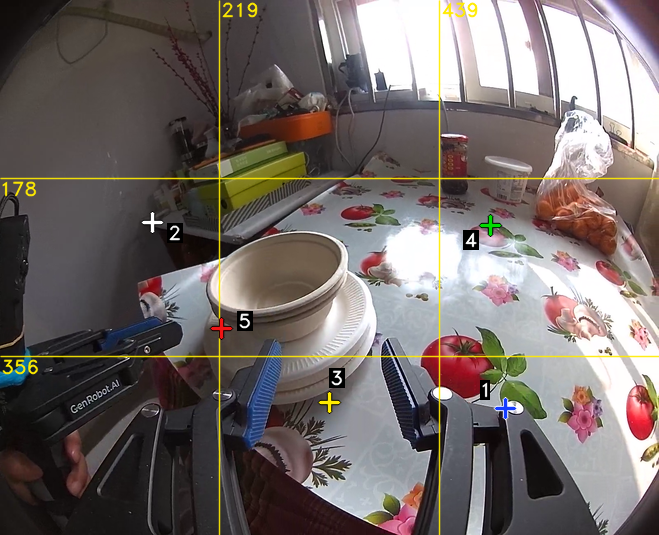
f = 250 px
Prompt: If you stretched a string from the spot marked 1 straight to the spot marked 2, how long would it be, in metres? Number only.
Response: 1.136

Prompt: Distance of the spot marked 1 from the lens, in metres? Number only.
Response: 0.062

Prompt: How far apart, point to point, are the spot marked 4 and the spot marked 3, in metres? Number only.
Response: 0.386

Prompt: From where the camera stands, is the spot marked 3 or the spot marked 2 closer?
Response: spot marked 3

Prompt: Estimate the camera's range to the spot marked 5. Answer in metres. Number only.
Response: 0.248

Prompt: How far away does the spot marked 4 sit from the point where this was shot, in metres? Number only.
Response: 0.371

